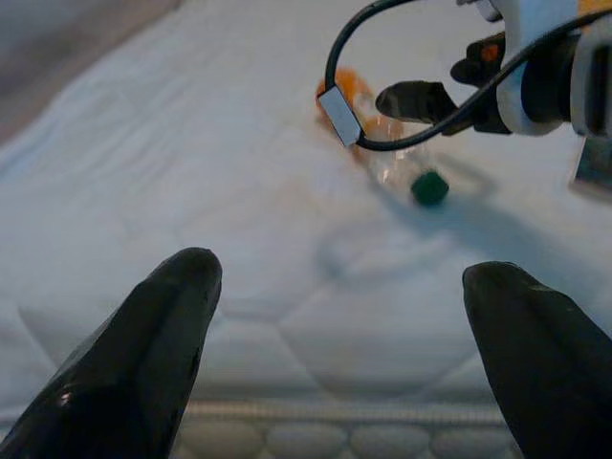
Q1. The spot at (74, 254) is how far from the camera (inches)?
A1. Roughly 10.3 inches.

Q2. how far is the spot at (555, 169) from the spot at (280, 252) in real life
(Unit: inches)
A2. Close to 9.5 inches.

Q3. If I drew a straight line from the spot at (325, 426) to the spot at (112, 92), how long would it be (inches)?
A3. The distance is about 14.6 inches.

Q4. Tell me: the spot at (280, 252) or the spot at (112, 92), which is nearer the camera?
A4. The spot at (280, 252) sits closer.

Q5. Is the distance from the camera to the spot at (555, 169) smaller than the distance from the camera to the spot at (88, 253)?
A5. no

